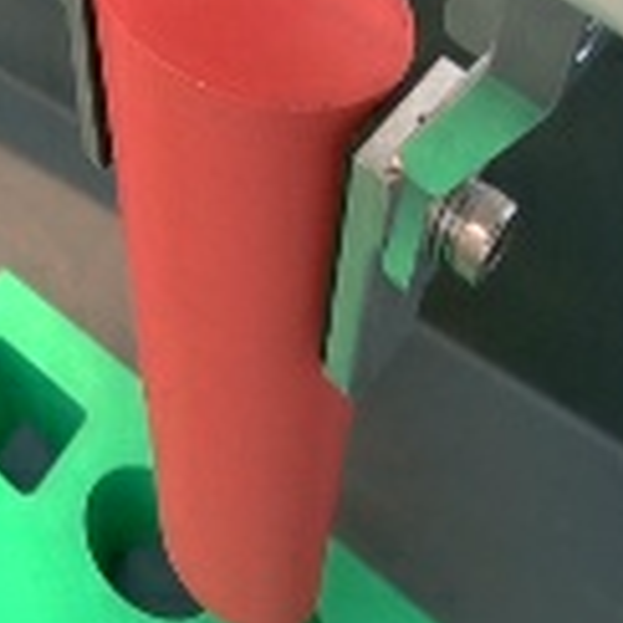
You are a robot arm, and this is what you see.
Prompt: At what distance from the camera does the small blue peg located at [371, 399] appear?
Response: not in view

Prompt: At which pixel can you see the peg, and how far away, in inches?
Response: [237, 273], 5 in

